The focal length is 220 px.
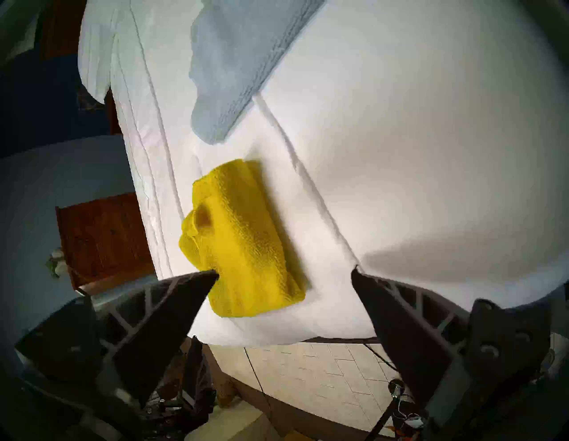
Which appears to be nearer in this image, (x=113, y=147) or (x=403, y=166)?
(x=403, y=166)

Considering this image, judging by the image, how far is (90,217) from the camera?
139.2 cm

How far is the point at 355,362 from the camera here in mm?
1331

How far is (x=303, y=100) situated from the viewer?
0.412 feet

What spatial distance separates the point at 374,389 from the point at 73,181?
3.072 meters

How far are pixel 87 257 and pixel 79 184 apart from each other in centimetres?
99.0

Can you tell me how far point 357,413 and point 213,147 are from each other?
2130mm

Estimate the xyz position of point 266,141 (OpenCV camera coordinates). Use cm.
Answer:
(-1.1, -5.5, 15.7)

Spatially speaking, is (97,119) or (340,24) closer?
(340,24)

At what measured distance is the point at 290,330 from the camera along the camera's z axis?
0.211m

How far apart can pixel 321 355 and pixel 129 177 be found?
2443mm

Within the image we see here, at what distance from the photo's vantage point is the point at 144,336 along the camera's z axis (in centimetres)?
6.1

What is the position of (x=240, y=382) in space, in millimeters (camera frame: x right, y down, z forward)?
(-690, 2793, 3294)

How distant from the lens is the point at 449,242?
9.1 centimetres

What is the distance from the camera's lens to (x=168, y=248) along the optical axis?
461mm

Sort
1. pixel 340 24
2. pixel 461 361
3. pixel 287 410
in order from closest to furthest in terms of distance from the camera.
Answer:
1. pixel 461 361
2. pixel 340 24
3. pixel 287 410

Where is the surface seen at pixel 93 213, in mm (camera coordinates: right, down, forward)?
(-1391, -14, 1412)

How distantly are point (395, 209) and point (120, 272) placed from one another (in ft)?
5.948

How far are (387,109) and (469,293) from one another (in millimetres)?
98

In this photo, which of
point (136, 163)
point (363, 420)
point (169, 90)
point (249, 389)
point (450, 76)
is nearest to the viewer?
point (450, 76)

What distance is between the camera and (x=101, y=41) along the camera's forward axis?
0.787m

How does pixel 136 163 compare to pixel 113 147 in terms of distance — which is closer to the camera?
pixel 136 163

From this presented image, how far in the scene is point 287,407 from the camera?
7.523 ft
